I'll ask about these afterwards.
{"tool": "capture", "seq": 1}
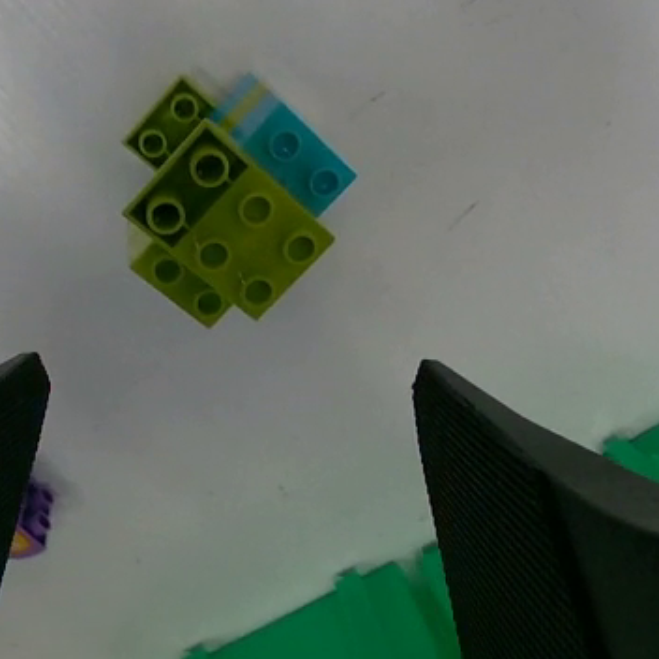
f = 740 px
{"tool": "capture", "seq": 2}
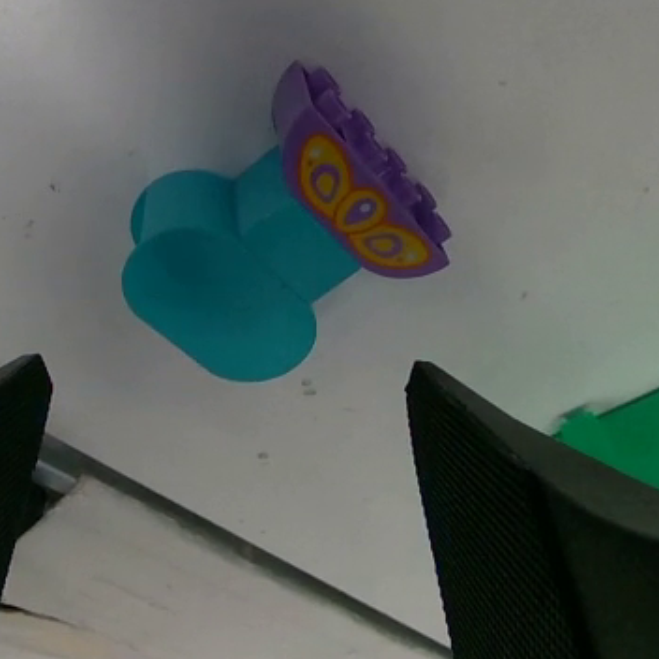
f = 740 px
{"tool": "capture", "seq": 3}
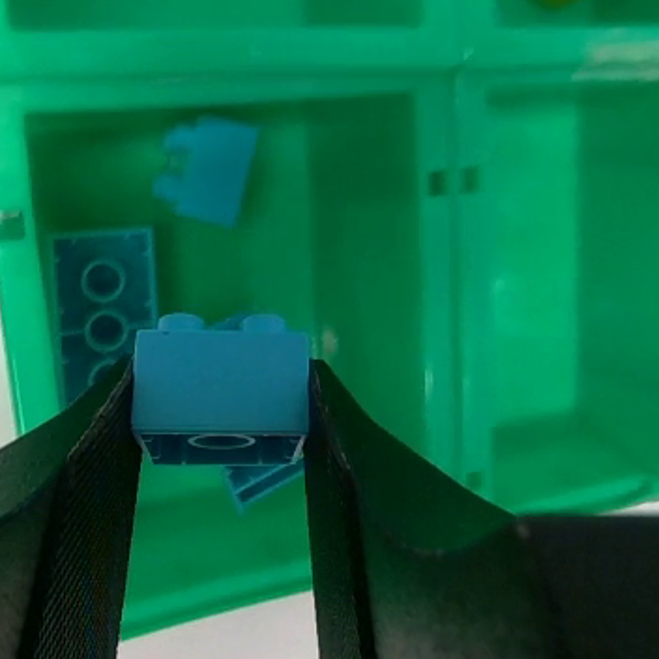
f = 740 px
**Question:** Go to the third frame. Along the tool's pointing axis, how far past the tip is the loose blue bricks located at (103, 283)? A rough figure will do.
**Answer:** Around 6 cm to go.

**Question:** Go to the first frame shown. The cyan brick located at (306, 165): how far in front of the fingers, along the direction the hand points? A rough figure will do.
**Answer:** About 8 cm.

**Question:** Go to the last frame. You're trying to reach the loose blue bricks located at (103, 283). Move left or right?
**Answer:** From what I can see, left.

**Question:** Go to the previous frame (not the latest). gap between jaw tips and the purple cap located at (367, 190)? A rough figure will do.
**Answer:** 7 cm from the fingertips.

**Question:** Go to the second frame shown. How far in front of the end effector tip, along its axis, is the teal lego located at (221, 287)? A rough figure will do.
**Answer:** It's 5 cm.

